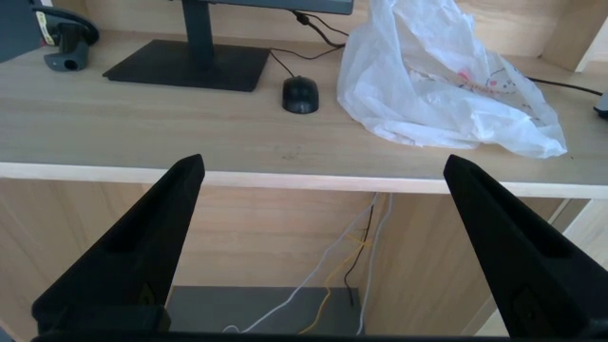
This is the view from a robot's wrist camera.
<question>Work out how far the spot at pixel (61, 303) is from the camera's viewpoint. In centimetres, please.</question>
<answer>approx. 6.4 cm</answer>
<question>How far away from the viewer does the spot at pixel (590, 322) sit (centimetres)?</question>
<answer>approx. 6.3 cm</answer>
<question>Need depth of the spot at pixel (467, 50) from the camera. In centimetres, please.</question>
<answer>approx. 50.6 cm</answer>
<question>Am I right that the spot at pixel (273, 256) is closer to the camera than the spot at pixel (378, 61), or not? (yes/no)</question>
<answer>no</answer>
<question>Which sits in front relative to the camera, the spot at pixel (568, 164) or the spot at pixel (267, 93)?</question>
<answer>the spot at pixel (568, 164)</answer>
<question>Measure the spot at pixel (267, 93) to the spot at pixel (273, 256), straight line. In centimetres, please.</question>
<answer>approx. 76.7 cm</answer>
